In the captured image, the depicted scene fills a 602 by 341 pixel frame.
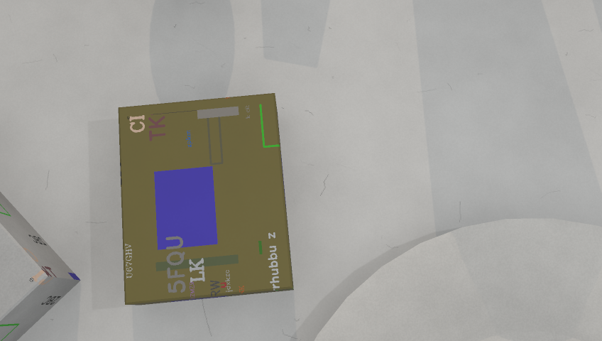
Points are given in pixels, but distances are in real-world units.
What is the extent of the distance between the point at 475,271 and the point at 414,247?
0.030m

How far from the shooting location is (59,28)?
0.319m

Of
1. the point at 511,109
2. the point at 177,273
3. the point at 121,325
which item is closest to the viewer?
the point at 177,273

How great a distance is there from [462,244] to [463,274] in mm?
13

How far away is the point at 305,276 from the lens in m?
0.291

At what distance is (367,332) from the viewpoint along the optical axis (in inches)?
10.70

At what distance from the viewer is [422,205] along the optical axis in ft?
0.978

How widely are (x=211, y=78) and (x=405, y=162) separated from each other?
0.106m

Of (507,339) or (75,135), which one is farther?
(75,135)

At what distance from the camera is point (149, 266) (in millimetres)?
264

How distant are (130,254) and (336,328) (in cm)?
9.5

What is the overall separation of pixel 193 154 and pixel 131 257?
5.2 centimetres

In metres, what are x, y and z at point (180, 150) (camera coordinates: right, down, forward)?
(-0.054, -0.009, 0.275)

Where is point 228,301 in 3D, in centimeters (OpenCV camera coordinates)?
(-3.4, 6.1, 28.9)

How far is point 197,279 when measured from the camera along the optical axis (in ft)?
0.862

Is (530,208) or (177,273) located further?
(530,208)

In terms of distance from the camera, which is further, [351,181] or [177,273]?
[351,181]

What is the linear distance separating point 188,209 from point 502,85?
0.167 meters

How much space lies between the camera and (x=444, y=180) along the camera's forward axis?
0.986 feet

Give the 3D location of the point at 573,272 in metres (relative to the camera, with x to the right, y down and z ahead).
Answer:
(0.123, 0.046, 0.279)

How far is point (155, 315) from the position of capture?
28.7 cm

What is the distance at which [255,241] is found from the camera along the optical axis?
266 mm

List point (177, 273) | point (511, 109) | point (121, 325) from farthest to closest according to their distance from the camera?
1. point (511, 109)
2. point (121, 325)
3. point (177, 273)
